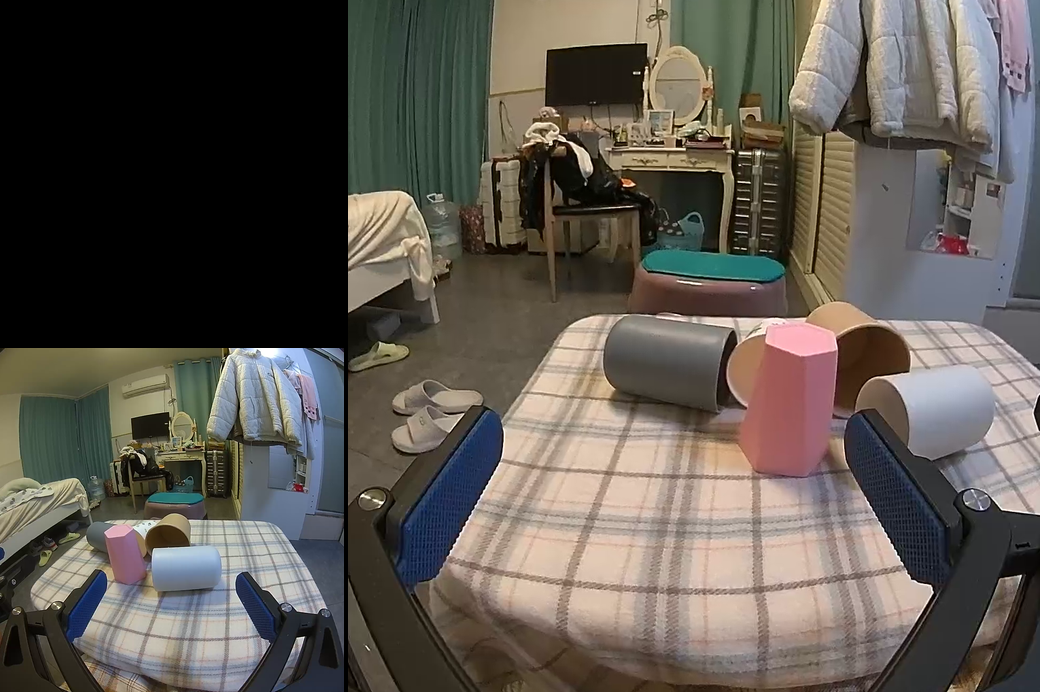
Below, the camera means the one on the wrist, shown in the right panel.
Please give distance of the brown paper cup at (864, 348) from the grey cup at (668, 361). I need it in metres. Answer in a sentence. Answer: A string stretched from the brown paper cup at (864, 348) to the grey cup at (668, 361) would measure 0.190 metres.
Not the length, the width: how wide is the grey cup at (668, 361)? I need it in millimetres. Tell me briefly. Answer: The width of the grey cup at (668, 361) is 70 millimetres.
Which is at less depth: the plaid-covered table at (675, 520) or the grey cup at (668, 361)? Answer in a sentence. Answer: Looking at the plaid-covered table at (675, 520) and the grey cup at (668, 361), the camera sits closer to the plaid-covered table.
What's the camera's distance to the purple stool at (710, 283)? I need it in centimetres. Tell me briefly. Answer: The depth of the purple stool at (710, 283) is 82.6 centimetres.
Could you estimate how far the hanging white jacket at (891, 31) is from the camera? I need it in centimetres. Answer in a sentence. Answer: The camera sees the hanging white jacket at (891, 31) at a depth of 84.2 centimetres.
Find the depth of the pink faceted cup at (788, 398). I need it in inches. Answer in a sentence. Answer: The camera is separated from the pink faceted cup at (788, 398) by 9.9 inches.
